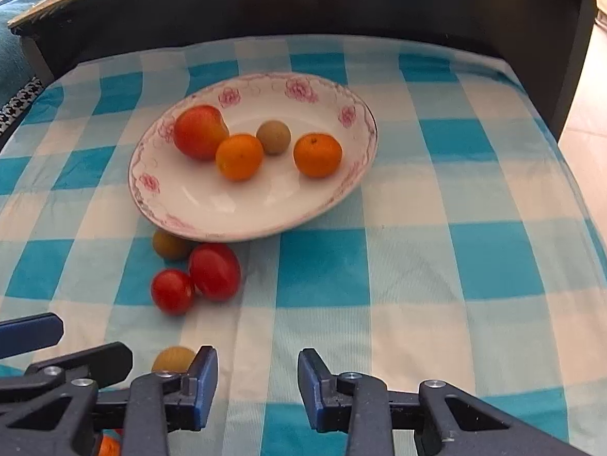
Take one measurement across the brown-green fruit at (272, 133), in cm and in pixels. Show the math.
Physical size ≈ 2.7 cm
Endpoints: (266, 120), (283, 152)
Apparent size = √((283 − 266)² + (152 − 120)²) = 36 px
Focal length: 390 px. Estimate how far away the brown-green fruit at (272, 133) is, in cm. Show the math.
Depth = focal length × physical size / apparent size = 390 × 2.7 / 36 = 29.2 cm
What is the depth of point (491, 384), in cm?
16.8
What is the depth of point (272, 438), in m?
0.184
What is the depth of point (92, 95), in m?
0.395
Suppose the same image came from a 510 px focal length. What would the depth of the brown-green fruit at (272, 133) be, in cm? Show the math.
Depth = focal length × physical size / apparent size = 510 × 2.7 / 36 = 38.2 cm
